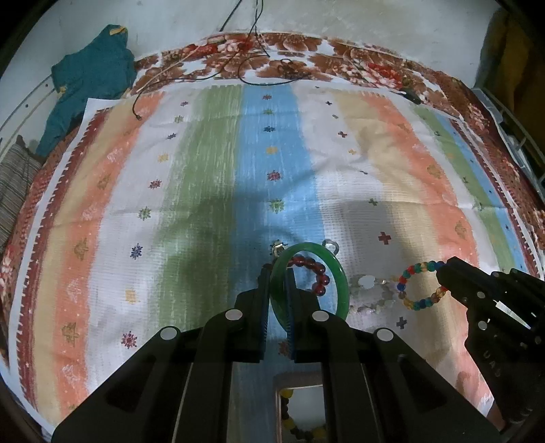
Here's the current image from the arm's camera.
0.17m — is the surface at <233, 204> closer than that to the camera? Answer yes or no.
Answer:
No
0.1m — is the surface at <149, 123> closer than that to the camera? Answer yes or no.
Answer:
No
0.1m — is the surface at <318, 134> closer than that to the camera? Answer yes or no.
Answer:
No
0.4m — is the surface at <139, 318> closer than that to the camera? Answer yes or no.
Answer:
Yes
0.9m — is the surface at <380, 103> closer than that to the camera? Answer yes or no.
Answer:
Yes
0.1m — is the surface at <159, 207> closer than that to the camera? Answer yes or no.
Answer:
No
